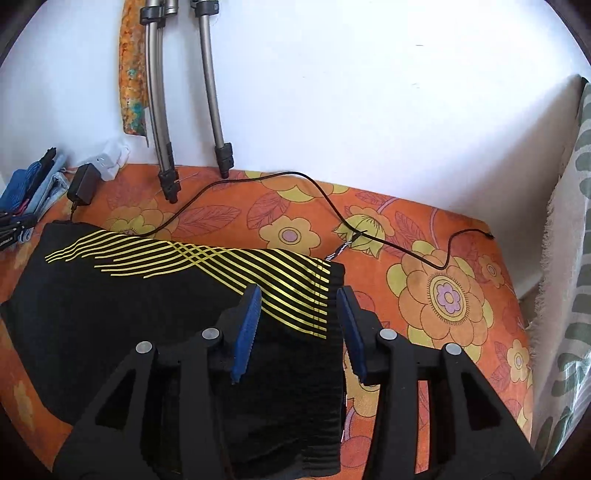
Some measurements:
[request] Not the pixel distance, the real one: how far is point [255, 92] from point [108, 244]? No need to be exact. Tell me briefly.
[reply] Straight-line distance, point [255, 92] to point [108, 244]: 26 centimeters.
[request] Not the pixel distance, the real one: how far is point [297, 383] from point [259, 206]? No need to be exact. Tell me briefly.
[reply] Straight-line distance, point [297, 383] to point [259, 206]: 22 centimeters.
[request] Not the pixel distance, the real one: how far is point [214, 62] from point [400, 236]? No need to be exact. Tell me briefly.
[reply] Straight-line distance, point [214, 62] to point [400, 236]: 34 centimeters.
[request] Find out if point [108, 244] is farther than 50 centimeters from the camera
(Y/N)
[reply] N
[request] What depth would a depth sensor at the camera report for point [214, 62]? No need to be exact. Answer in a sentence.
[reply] By my estimate, point [214, 62] is 21 centimeters from the camera.
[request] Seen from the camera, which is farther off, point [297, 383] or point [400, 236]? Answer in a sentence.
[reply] In terms of distance to the camera, between point [297, 383] and point [400, 236] the larger belongs to point [400, 236].
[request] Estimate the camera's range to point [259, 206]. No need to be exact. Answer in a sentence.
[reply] Point [259, 206] is at a depth of 29 centimeters.
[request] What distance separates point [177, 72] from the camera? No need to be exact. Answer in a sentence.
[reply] The photo places point [177, 72] at a depth of 22 centimeters.
